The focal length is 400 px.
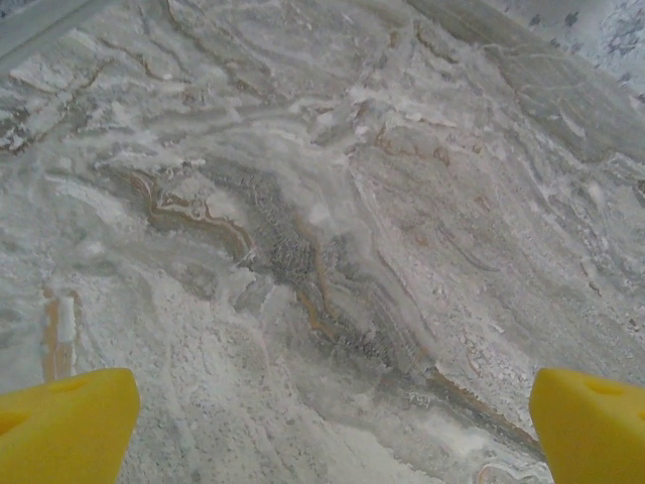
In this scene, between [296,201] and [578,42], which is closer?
[296,201]

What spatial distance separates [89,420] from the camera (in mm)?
77

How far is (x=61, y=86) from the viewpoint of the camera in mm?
213

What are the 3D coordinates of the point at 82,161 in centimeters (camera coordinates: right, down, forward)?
(-12.4, -4.1, 19.8)

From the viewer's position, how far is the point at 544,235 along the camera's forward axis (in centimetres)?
27.6

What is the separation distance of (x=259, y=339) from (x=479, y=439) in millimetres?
123

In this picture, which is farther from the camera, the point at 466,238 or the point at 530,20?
the point at 530,20

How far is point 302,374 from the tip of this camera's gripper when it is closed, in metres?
0.10

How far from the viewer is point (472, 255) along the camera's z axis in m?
0.25

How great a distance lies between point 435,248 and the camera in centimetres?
24.2

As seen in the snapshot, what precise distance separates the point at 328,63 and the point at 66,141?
17.6cm

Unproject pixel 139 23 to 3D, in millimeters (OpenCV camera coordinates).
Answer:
(-119, -138, 247)

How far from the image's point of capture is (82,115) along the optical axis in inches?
8.23

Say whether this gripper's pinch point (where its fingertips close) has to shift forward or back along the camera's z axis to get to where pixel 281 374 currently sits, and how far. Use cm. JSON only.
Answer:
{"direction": "forward", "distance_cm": 9.2}

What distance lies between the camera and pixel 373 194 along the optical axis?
9.65 inches

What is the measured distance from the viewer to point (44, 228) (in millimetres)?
180

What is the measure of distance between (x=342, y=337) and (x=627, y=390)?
0.14m

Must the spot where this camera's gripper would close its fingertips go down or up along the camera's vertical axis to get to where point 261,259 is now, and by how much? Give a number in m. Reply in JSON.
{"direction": "up", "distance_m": 0.026}

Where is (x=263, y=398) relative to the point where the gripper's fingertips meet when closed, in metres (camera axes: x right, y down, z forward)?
(-0.030, 0.035, 0.085)

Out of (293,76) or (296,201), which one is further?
(293,76)

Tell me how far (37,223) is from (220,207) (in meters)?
0.08

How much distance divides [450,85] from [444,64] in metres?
0.02

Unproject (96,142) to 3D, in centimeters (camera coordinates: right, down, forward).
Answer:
(-12.1, -5.2, 20.5)

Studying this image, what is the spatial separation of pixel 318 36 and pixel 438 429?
0.27 meters

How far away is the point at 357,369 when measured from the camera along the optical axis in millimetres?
196

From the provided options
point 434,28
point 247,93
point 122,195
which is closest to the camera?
point 122,195

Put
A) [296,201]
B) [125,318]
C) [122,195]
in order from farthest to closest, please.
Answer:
[296,201] > [122,195] > [125,318]
